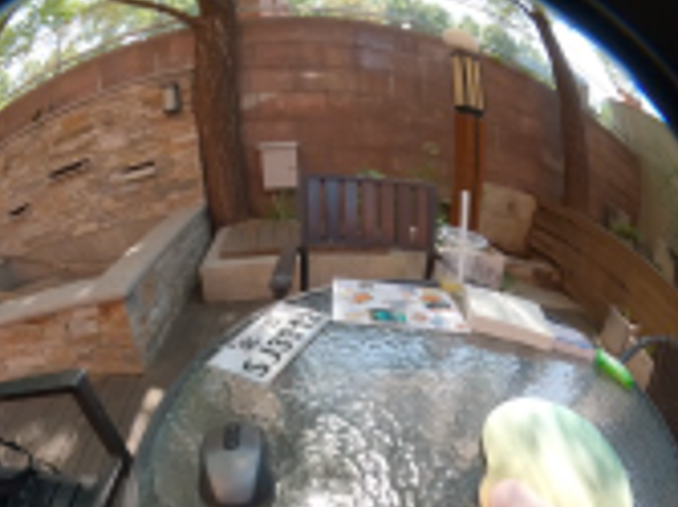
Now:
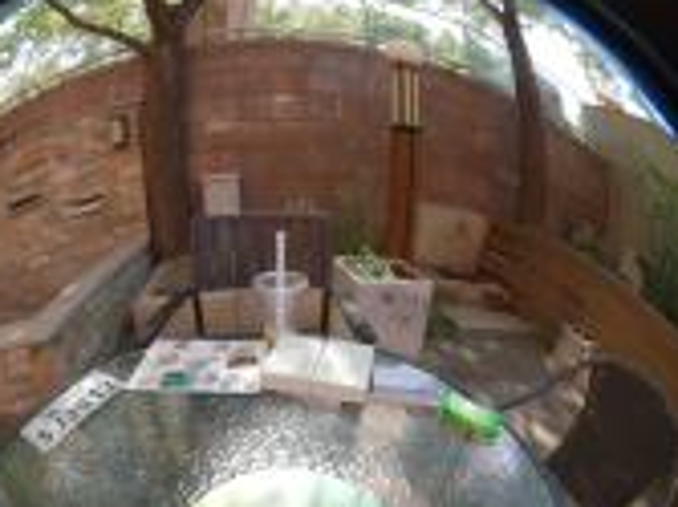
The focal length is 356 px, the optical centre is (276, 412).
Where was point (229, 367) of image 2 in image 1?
[429, 309]
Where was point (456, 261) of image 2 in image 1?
[507, 238]
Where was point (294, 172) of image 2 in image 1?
[351, 144]
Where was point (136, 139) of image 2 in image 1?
[189, 107]
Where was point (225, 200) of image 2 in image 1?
[282, 168]
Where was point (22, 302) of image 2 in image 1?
[67, 269]
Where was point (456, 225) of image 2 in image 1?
[507, 204]
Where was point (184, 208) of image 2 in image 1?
[241, 175]
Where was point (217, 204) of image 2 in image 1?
[274, 172]
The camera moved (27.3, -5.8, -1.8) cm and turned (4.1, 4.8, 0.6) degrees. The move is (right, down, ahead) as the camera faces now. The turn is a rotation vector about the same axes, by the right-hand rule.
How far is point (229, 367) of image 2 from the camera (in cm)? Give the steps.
In image 1: (429, 309)
Lens distortion: too large to triangulate
Depth ≈ 56.3 cm
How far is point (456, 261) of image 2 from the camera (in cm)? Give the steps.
In image 1: (507, 238)
Lens distortion: too large to triangulate
Depth ≈ 306.4 cm
